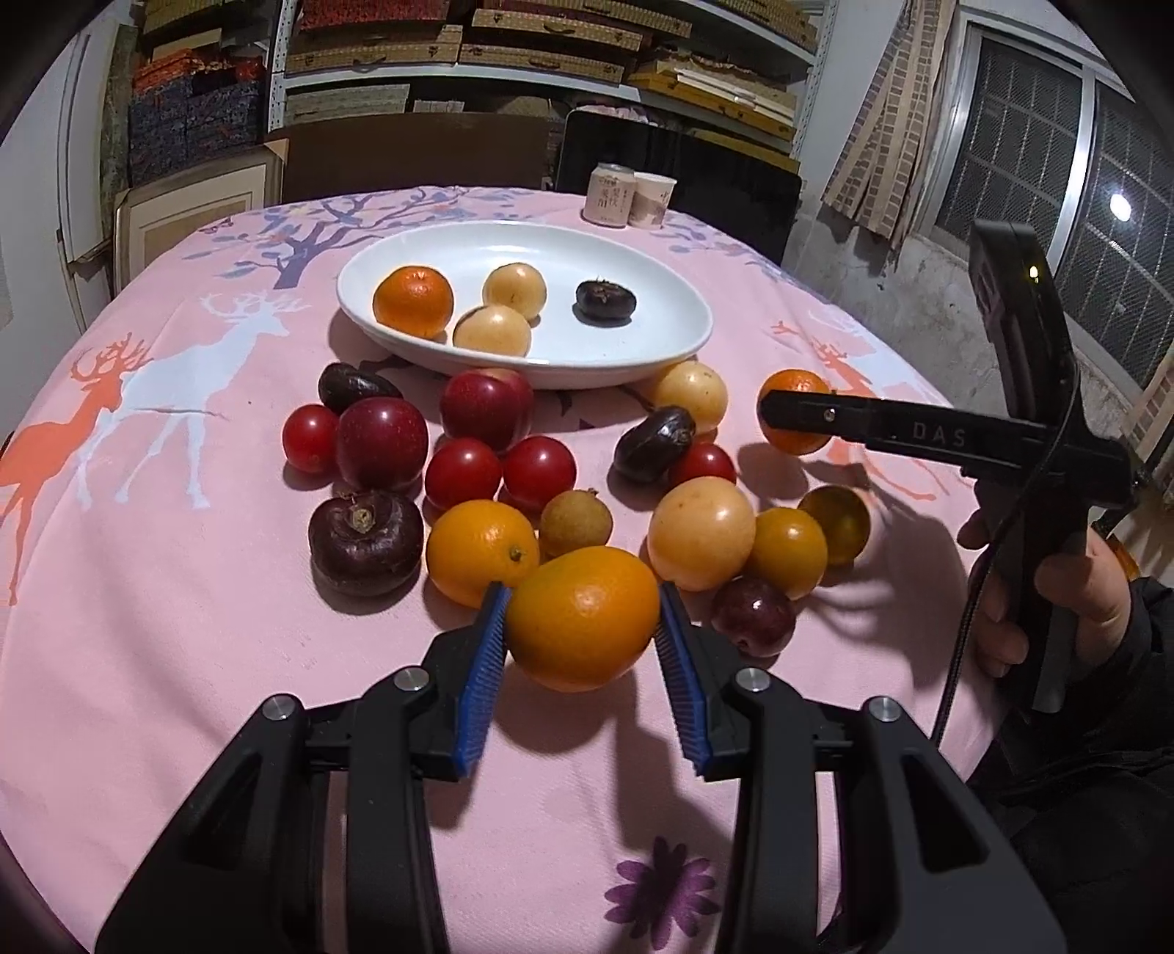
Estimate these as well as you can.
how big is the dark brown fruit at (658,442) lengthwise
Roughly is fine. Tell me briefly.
My estimate is 4 cm.
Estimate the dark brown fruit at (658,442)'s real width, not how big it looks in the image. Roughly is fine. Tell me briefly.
Around 2 cm across.
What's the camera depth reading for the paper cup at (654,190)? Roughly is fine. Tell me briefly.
Looks like 55 cm.
